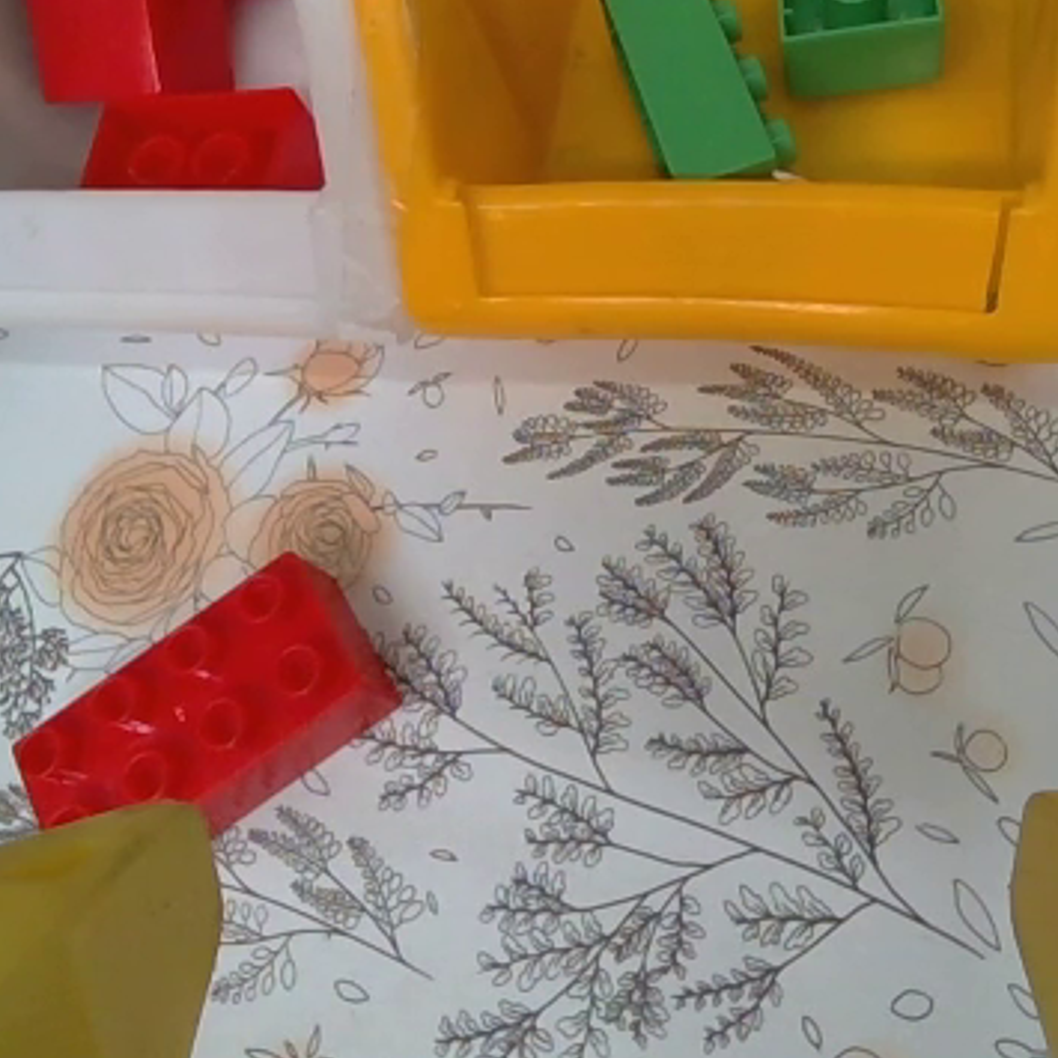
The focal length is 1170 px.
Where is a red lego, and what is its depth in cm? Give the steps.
Pixel: (219, 716)
Endpoints: (152, 650), (258, 805)
Apparent size = sqrt((258 - 152)**2 + (805 - 650)**2) = 188 px
Actual size ~ 3.4 cm
Depth = focal length * actual size / apparent size = 1170 * 3.4 / 188 = 21.2 cm
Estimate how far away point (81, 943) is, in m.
0.072
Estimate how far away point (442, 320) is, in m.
0.215
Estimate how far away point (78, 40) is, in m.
0.261
